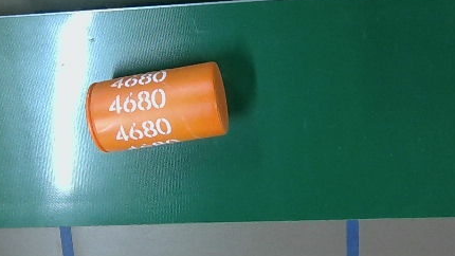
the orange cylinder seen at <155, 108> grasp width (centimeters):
4.5
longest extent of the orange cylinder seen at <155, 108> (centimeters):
8.7
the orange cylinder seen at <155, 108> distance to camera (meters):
0.292
